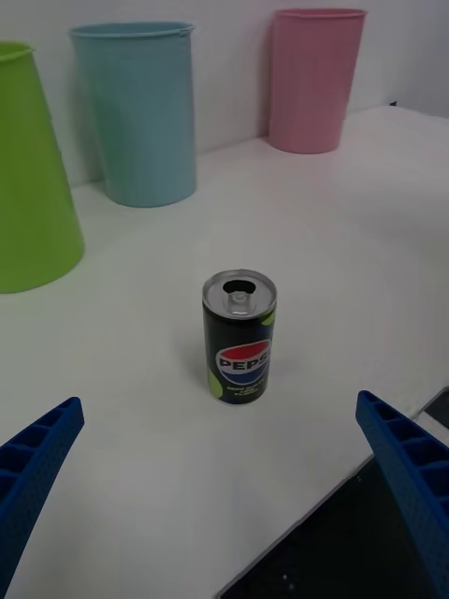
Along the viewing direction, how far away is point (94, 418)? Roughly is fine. 30 centimetres
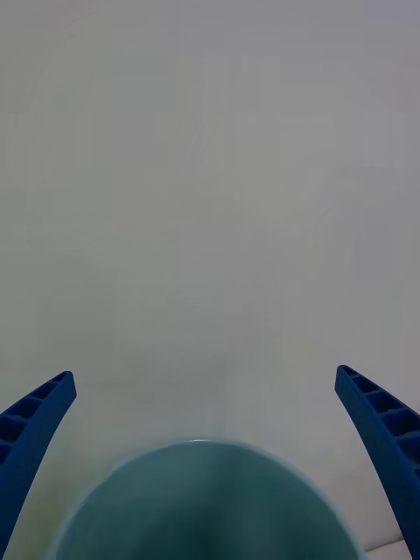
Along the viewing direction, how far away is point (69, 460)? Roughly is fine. 24 centimetres
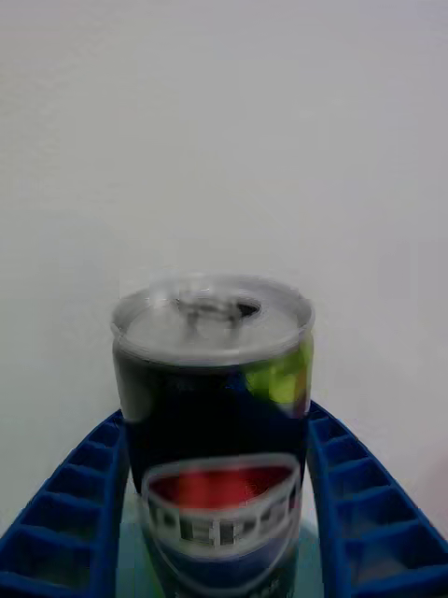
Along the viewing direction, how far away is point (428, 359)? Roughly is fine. 26 centimetres
